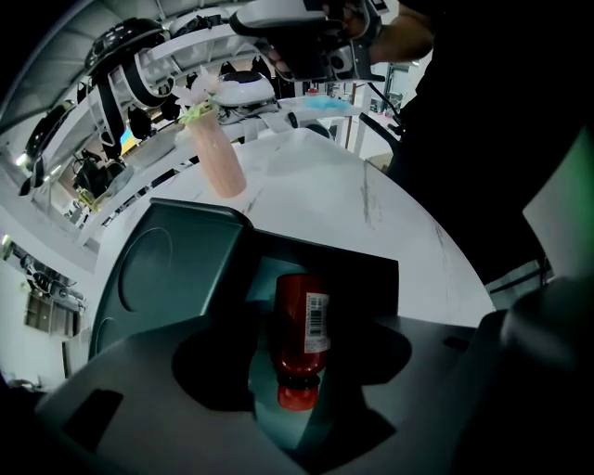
The camera is separated from point (189, 139) by 45.8cm.
In the comparison between point (234, 120) and point (329, 114), the closer to the camera is point (234, 120).
The distance from the camera to point (237, 127) is 45.9cm.
The distance from the camera to point (187, 147) comes out to 44.3cm.
